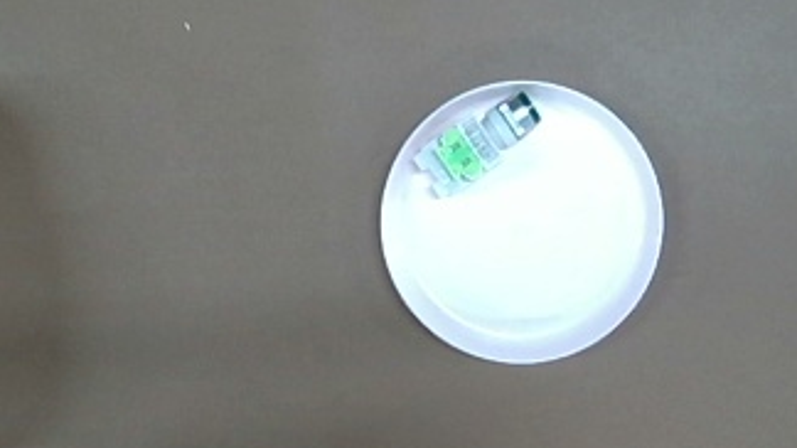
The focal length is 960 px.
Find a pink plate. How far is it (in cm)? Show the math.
Location: (542, 289)
Endpoints: (421, 323), (621, 123)
Size in the image = sqrt((621 - 421)^2 + (323 - 123)^2) = 283 px
Real size ≈ 18.6 cm
Depth = focal length * real size / size in the image = 960 * 18.6 / 283 = 63.1 cm
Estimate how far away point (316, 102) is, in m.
0.634
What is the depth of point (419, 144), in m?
0.621
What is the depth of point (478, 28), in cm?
62.7
